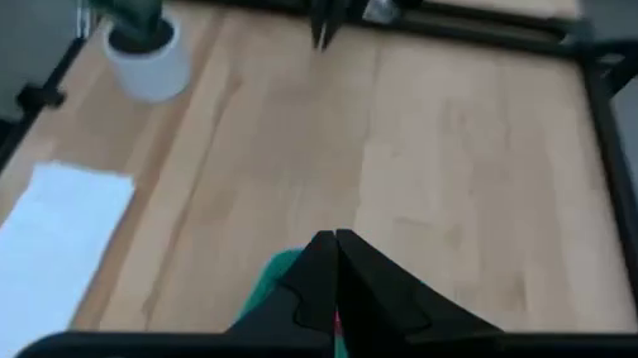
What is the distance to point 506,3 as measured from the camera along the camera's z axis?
682 mm

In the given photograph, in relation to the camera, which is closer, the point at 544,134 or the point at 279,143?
the point at 279,143

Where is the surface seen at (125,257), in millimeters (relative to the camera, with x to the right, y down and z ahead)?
(-203, 82, 419)

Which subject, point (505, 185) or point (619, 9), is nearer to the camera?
point (505, 185)

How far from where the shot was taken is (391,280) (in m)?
0.08

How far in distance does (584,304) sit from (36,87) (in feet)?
2.27

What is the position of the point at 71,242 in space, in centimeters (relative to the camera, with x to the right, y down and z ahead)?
(-25.9, 6.6, 41.3)

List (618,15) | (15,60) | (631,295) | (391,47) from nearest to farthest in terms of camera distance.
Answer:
(631,295) → (391,47) → (15,60) → (618,15)

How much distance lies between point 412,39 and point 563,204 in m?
0.31

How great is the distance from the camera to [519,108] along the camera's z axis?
576 millimetres

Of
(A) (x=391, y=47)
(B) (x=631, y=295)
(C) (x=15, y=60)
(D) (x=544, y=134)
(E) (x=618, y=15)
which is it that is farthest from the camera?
(E) (x=618, y=15)

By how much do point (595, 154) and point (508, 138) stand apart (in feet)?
0.37

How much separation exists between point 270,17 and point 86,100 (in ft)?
0.96

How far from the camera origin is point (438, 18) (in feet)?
2.11

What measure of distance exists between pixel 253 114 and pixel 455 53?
12.48 inches

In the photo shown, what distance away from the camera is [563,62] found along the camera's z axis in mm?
631

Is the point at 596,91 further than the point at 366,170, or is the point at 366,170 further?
the point at 596,91

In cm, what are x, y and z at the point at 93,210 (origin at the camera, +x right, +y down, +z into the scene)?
(-24.6, 3.4, 43.2)

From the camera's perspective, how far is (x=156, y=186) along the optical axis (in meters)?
0.46

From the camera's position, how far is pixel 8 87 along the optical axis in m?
1.53

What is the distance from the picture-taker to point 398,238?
18.18 inches

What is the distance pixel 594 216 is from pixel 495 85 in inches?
8.44

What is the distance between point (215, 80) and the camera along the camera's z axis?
553mm
